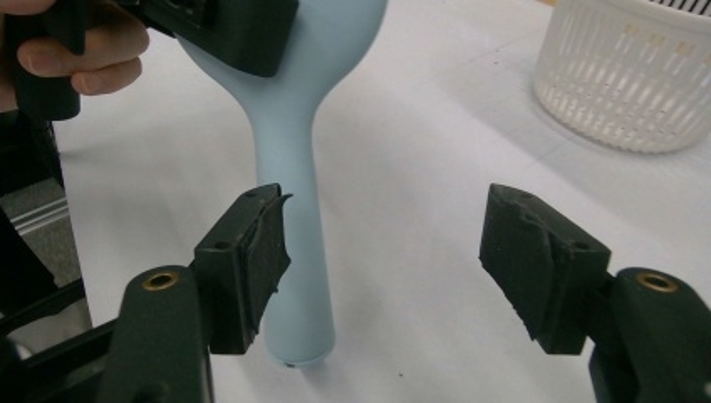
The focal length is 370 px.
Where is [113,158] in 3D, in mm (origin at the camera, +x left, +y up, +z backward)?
(181, 33, -272)

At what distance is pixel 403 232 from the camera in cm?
22.0

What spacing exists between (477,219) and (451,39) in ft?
0.729

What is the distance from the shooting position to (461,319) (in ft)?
0.607

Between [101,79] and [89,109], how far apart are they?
7.72 inches

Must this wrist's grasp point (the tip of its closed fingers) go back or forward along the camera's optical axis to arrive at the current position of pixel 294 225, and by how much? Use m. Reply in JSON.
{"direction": "forward", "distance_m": 0.021}

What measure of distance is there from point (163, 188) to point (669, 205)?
32.8cm

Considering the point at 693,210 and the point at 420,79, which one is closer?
the point at 693,210

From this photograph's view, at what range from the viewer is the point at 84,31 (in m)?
0.122

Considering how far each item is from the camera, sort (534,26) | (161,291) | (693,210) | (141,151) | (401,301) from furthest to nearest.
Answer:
(534,26), (141,151), (693,210), (401,301), (161,291)

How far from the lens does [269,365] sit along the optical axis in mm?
176

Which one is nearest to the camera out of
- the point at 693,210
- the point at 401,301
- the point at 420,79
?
the point at 401,301

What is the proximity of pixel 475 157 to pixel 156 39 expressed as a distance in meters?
0.350

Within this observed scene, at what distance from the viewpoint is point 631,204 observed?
0.225 metres

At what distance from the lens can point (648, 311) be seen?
6.0cm

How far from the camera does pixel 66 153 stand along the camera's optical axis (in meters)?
0.278

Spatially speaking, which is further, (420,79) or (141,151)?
(420,79)

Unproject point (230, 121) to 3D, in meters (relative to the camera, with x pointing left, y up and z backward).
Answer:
(0.100, 0.066, -0.295)

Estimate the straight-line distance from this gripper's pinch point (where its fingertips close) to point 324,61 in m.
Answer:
0.057

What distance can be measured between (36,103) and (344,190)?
162 millimetres

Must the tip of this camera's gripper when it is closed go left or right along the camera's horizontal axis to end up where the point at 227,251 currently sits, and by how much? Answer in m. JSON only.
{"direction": "left", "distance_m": 0.033}

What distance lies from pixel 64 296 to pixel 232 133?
30.3 centimetres

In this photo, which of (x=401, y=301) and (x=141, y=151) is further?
(x=141, y=151)

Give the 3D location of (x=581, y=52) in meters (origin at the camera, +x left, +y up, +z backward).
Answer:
(-0.149, 0.098, -0.236)

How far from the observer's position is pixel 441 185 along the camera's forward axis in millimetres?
242

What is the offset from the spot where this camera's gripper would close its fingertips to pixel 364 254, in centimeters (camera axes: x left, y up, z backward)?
(0.3, -2.2, -9.9)

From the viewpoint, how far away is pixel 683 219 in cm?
21.6
